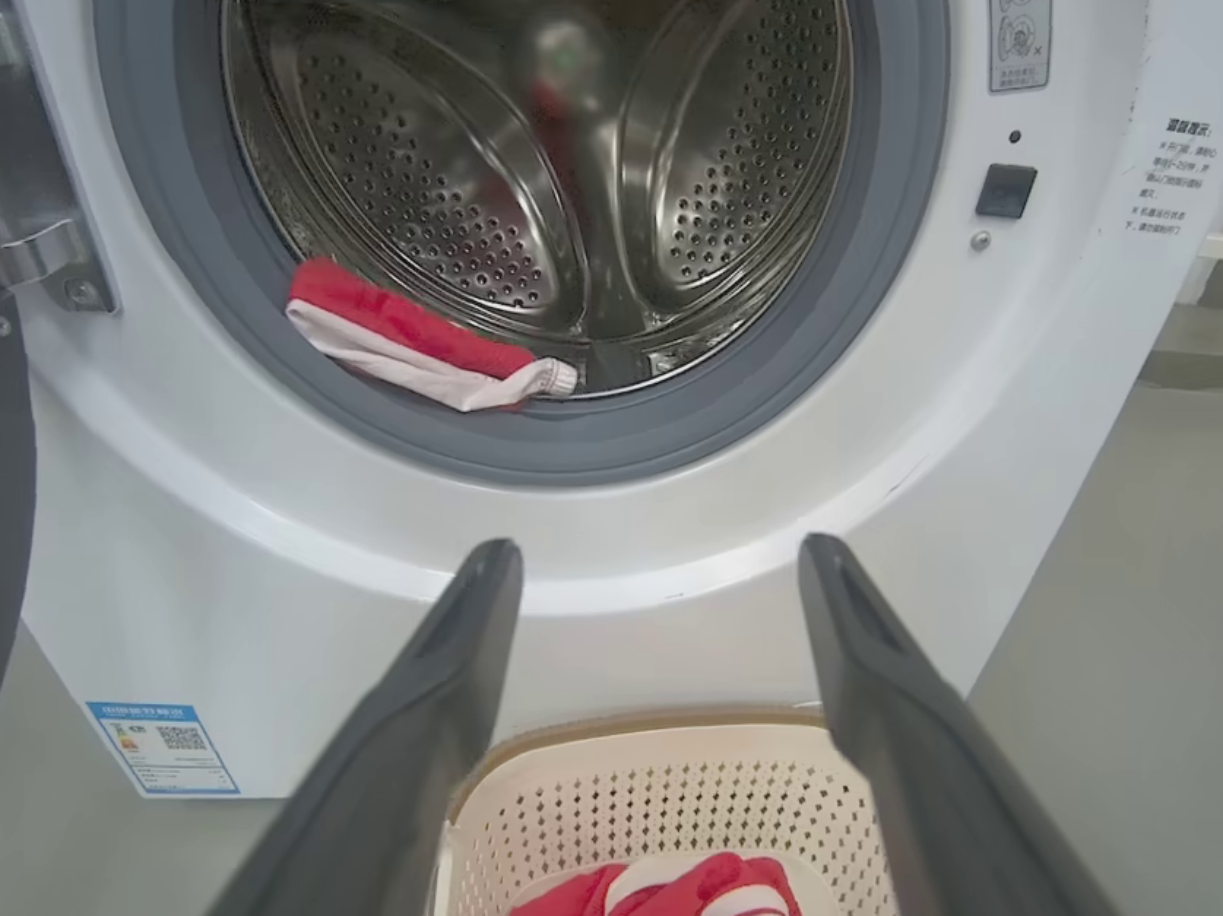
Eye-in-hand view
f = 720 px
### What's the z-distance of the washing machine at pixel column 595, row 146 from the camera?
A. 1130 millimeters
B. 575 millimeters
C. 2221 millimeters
B

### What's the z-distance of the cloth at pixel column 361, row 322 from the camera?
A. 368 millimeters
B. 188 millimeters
A

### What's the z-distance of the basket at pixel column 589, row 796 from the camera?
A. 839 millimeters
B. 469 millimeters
B

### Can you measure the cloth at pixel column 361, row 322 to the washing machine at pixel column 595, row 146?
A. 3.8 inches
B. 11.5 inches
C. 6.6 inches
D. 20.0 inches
B

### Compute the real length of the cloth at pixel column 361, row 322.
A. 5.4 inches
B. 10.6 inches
A

